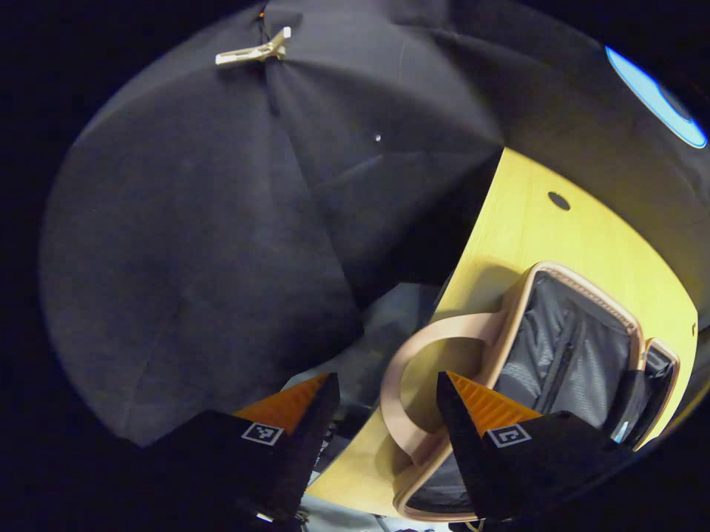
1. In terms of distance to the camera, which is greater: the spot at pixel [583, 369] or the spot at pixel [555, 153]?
spot at pixel [555, 153]
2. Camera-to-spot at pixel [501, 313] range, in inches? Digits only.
7.3
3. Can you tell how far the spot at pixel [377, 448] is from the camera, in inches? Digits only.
6.0
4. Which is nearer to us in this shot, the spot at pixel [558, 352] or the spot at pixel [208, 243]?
spot at pixel [558, 352]
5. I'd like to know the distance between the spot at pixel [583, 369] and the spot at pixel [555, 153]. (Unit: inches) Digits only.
18.9
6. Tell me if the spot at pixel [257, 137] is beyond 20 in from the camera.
no
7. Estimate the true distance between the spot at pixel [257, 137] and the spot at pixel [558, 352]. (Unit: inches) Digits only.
16.9
